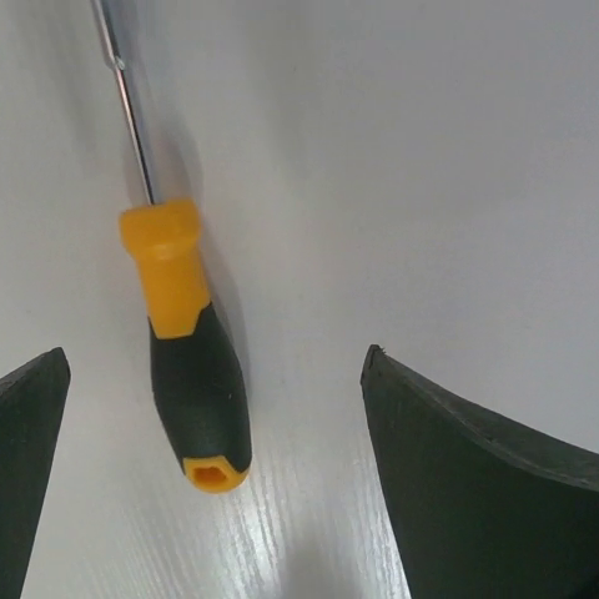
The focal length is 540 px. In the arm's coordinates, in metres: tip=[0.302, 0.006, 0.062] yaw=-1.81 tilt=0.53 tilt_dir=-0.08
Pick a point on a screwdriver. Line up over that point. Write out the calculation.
Screwdriver: at (195, 368)
Where the gripper would land: (228, 295)
Error right in the picture ≈ -0.008 m
Error up in the picture ≈ -0.016 m
Picture right, in the arm's axes = (cos(yaw), sin(yaw)) = (cos(-1.81), sin(-1.81)) = (-0.237, -0.972)
Picture up, in the arm's axes = (-sin(yaw), cos(yaw)) = (0.972, -0.237)
Move = error right * picture right + error up * picture up = -0.008 * (-0.237, -0.972) + (-0.016) * (0.972, -0.237) = (-0.014, 0.012) m
Goal = tip + move = (0.302, 0.006) + (-0.014, 0.012) = (0.288, 0.018) m
Distance to move = sqrt((-0.014)^2 + 0.012^2) = 0.018 m
Already lined up (within 0.02 m)? 0.018 < 0.02, so yes
